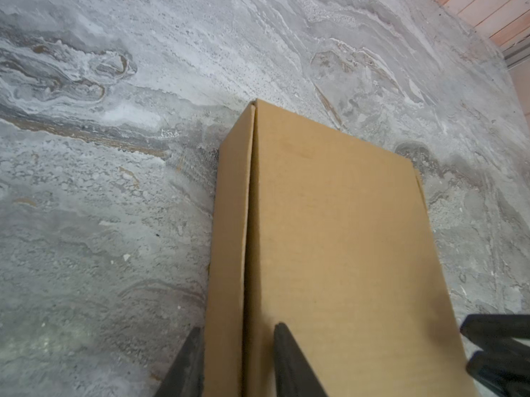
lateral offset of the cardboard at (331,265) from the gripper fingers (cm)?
Right: 4.6 cm
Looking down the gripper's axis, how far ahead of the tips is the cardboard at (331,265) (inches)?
1.2 in
